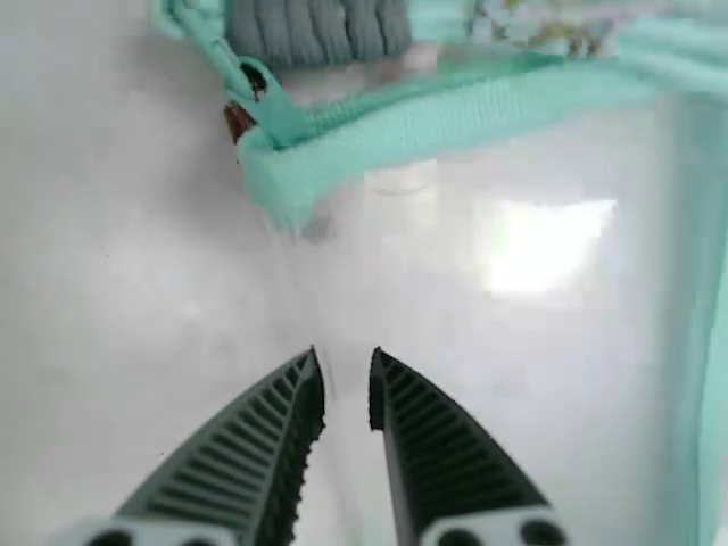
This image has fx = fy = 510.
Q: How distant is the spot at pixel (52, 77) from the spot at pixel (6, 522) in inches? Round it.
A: 7
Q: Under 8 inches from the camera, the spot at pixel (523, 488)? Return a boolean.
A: true
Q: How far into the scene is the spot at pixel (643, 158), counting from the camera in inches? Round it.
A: 6
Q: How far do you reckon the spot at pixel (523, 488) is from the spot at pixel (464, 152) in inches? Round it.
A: 4
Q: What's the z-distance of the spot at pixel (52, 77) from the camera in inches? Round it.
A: 5
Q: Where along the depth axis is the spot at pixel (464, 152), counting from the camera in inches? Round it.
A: 6
